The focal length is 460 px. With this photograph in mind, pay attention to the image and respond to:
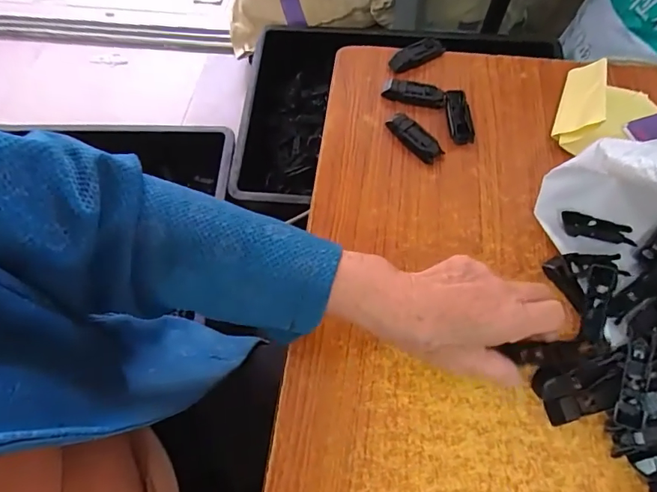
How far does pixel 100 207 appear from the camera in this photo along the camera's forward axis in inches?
11.36

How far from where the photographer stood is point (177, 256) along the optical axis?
306 millimetres

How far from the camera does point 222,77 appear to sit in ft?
4.474

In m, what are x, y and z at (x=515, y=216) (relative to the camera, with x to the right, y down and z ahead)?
(0.171, -0.028, 0.412)

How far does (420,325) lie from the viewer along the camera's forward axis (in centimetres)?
30.5

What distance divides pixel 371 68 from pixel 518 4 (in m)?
0.899

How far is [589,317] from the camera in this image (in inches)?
13.99

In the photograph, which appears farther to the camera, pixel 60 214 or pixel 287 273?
pixel 287 273

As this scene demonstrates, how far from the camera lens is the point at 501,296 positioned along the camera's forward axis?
0.312 m

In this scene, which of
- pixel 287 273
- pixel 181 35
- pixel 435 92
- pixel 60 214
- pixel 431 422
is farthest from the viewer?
pixel 181 35

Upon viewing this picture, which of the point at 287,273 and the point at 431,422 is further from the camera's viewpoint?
the point at 431,422

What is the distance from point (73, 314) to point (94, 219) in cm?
7.0

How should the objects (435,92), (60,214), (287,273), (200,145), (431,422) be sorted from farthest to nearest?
(200,145)
(435,92)
(431,422)
(287,273)
(60,214)

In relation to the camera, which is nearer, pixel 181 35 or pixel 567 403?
pixel 567 403

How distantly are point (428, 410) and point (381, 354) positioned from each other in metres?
0.054

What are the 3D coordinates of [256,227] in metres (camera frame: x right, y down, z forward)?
(-0.048, -0.013, 0.321)

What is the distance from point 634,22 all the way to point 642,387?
25.21 inches

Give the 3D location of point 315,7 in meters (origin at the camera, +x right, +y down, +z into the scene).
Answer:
(-0.032, -0.646, 1.245)

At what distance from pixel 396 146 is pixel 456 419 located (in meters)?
0.258

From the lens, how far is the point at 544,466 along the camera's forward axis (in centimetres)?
32.4

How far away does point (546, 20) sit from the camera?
3.719 feet

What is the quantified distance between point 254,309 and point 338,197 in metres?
0.151

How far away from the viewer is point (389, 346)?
1.211 ft
